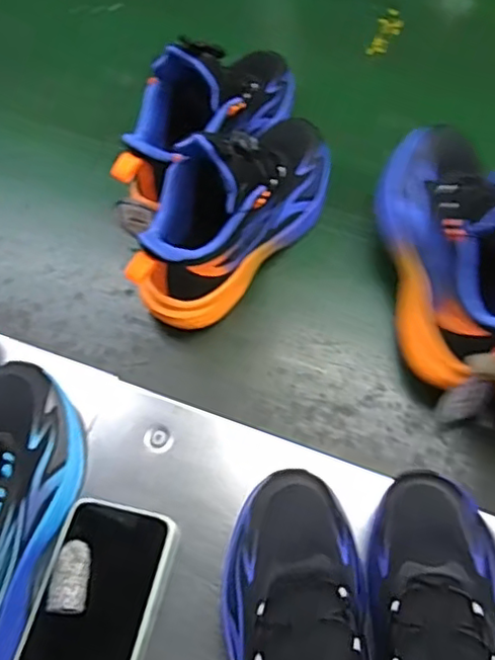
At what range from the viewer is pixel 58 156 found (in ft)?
2.199

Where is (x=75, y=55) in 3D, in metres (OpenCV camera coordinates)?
(-0.206, -0.330, 0.743)

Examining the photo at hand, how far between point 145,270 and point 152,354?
0.105m

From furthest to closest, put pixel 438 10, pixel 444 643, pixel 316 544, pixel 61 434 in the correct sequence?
pixel 438 10 → pixel 61 434 → pixel 316 544 → pixel 444 643

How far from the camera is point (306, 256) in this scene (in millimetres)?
590

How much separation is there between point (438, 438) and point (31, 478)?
1.001 feet

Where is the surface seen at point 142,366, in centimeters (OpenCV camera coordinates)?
(-8.9, 3.0, 55.3)

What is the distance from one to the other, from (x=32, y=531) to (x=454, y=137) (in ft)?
1.479

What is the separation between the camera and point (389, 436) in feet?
1.659

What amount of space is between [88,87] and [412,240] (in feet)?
1.401

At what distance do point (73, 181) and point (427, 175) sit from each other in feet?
1.183

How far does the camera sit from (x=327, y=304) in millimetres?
566

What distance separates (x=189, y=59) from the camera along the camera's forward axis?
513mm

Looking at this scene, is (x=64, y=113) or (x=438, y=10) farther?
(x=438, y=10)

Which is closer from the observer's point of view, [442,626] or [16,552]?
[442,626]

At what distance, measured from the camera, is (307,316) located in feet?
1.841

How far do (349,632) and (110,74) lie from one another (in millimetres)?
621

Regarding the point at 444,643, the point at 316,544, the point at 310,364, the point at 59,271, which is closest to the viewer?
the point at 444,643

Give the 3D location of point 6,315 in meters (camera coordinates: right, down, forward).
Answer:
(-0.213, -0.015, 0.582)

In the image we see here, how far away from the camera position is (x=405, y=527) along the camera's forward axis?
15.83 inches

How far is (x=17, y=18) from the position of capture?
0.795 m

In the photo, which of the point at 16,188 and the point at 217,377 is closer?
the point at 217,377

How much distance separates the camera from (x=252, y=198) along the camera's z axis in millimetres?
494
